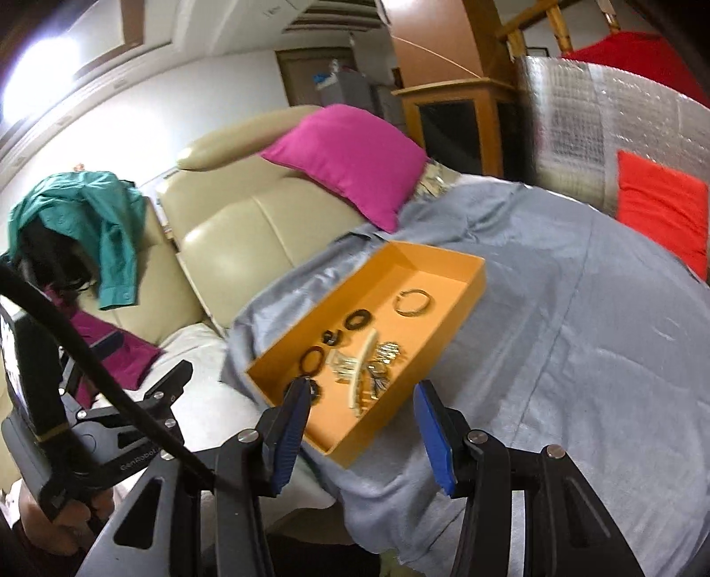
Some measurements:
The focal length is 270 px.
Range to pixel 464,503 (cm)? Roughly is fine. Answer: Roughly 20 cm
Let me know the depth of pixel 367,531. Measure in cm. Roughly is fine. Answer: Roughly 26 cm
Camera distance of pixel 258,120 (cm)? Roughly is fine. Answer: Roughly 61 cm
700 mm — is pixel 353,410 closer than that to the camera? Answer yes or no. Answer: Yes
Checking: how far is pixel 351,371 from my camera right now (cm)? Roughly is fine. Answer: Roughly 35 cm
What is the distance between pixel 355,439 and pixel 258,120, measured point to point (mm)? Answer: Roughly 825 mm
